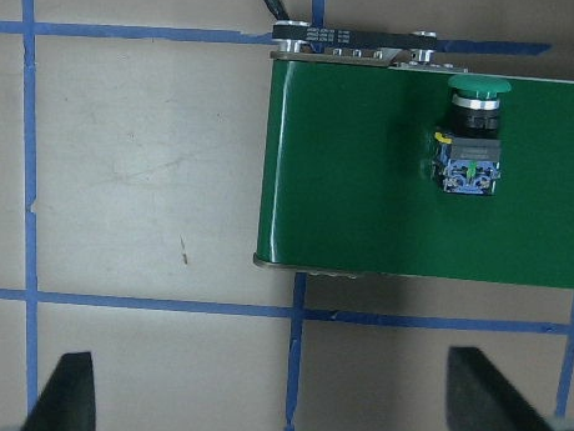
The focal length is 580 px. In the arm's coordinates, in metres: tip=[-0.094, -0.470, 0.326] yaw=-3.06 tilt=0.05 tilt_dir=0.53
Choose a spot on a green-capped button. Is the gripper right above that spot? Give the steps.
Green-capped button: at (471, 84)
Spot straight below the gripper: (256, 168)
Gap right in the picture ~ 0.141 m
Gap up in the picture ~ 0.070 m
Picture right, in the arm's axes = (cos(yaw), sin(yaw)) = (cos(-3.06), sin(-3.06)) = (-0.997, -0.082)
Picture up, in the arm's axes = (-sin(yaw), cos(yaw)) = (0.082, -0.997)
Move = gap right * picture right + gap up * picture up = 0.141 * (-0.997, -0.082) + 0.070 * (0.082, -0.997) = (-0.135, -0.081) m
Target = tip + move = (-0.094, -0.470) + (-0.135, -0.081) = (-0.229, -0.551) m
Length of the move = sqrt((-0.135)**2 + (-0.081)**2) = 0.157 m
Lined up (within 0.02 m)? 0.157 >= 0.02, so no
